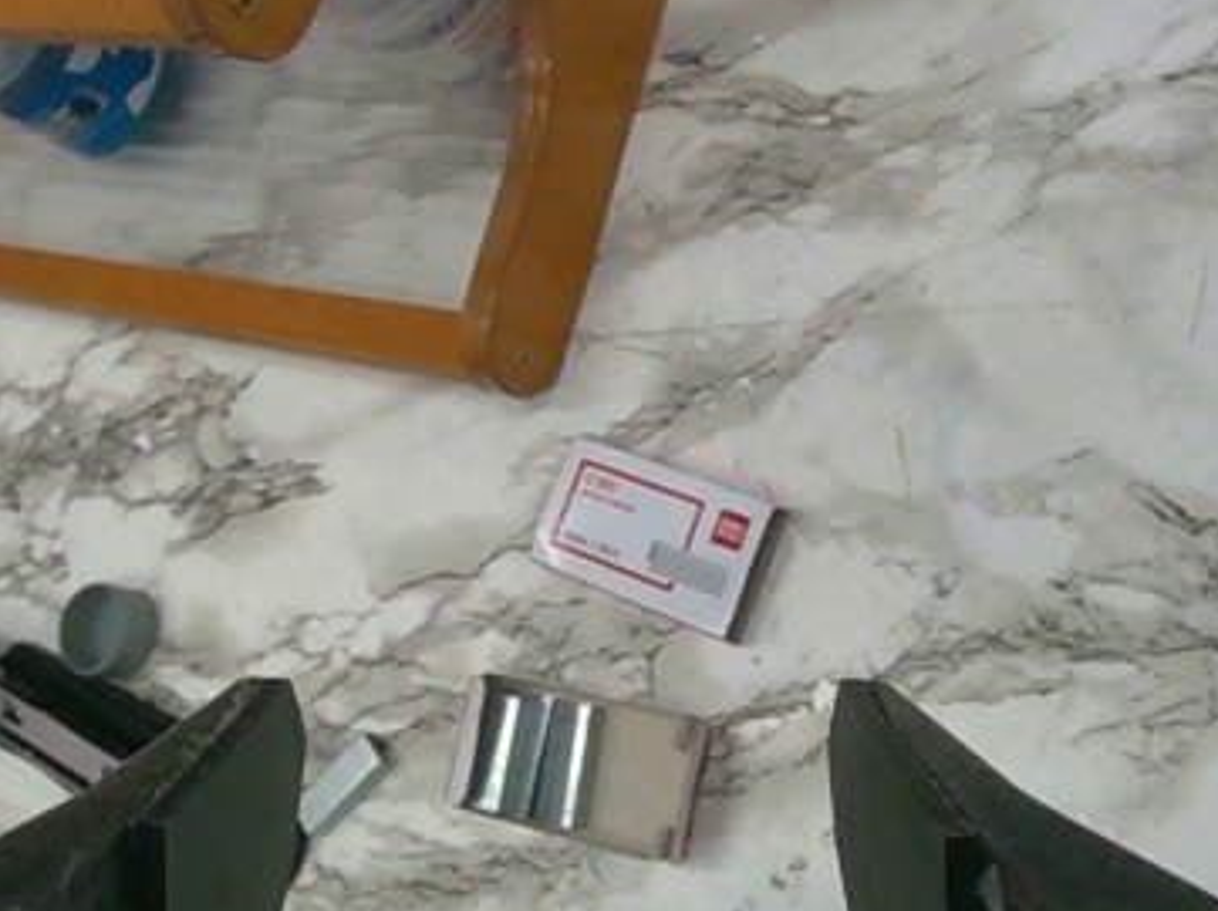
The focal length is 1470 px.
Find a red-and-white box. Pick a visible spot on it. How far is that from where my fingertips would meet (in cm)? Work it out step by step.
Where the fingertips would meet: pixel (570, 707), depth ≈ 14.9 cm
Red-and-white box: pixel (649, 531), depth ≈ 41.1 cm
Ahead = object depth - fingertip depth = 41.1 - 14.9 = 26.2 cm
Right of the fingertips ≈ 1.3 cm
Down from the fingertips ≈ -1.6 cm
Distance = sqrt(ahead^2 + right^2 + down^2) = sqrt(26.2^2 + 1.3^2 + (-1.6)^2) = 26.3 cm
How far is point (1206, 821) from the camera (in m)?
0.336
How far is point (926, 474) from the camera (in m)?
0.385
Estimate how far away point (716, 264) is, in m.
0.429
